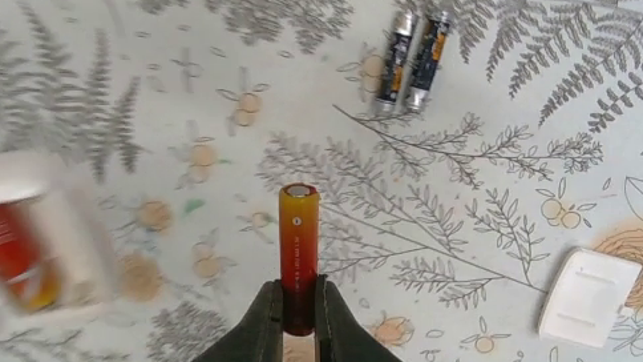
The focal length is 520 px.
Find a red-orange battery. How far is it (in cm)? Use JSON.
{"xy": [298, 198], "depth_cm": 12.9}
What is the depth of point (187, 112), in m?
0.257
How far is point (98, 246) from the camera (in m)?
0.131
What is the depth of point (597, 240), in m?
0.242
